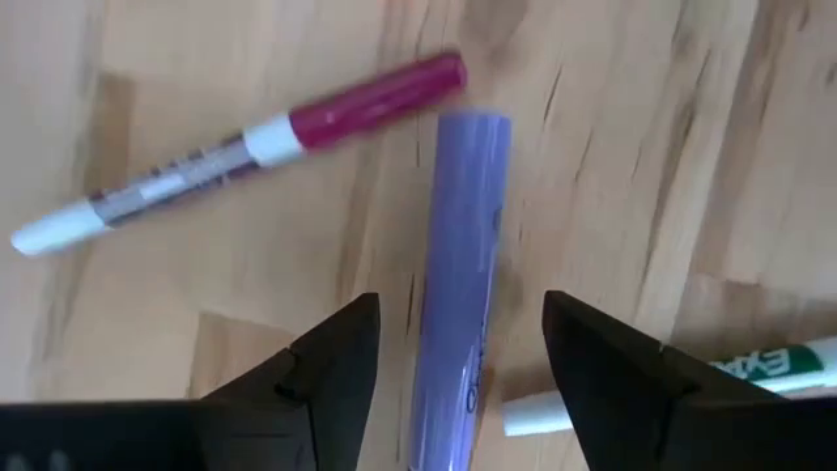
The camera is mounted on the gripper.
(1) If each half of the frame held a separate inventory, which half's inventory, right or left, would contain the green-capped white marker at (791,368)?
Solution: right
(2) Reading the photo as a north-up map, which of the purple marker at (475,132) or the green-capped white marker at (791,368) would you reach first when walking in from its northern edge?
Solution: the purple marker
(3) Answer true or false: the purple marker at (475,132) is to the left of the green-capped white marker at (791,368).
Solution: true
